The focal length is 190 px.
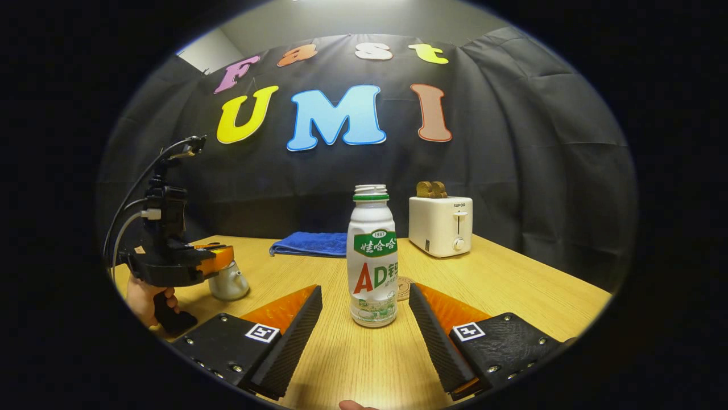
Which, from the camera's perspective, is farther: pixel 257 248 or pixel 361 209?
pixel 257 248

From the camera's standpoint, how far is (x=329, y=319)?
8.29 inches

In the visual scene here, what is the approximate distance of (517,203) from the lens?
55.6 centimetres

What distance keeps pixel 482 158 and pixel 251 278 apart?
859 mm

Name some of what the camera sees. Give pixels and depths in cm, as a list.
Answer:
- coaster [404, 288]: 29.8 cm
- bottle [372, 257]: 18.0 cm
- teapot [229, 284]: 21.9 cm

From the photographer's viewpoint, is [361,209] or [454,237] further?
[454,237]

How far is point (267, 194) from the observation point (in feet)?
2.046

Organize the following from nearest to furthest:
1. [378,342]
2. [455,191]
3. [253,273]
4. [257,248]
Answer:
[378,342], [253,273], [257,248], [455,191]

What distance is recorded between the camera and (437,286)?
29.4 centimetres

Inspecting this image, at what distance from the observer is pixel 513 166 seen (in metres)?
0.555

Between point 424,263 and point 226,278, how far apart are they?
0.425 meters

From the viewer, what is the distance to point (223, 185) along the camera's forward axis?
1.960ft

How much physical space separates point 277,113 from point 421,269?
2.562ft

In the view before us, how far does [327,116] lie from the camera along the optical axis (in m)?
0.572

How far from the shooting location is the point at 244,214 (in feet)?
2.072

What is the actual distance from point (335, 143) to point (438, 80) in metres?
0.576

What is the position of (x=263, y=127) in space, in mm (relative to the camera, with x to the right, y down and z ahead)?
(-411, -373, 576)

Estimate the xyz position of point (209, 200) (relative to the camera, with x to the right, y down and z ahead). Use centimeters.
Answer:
(-71.3, -4.9, 60.0)
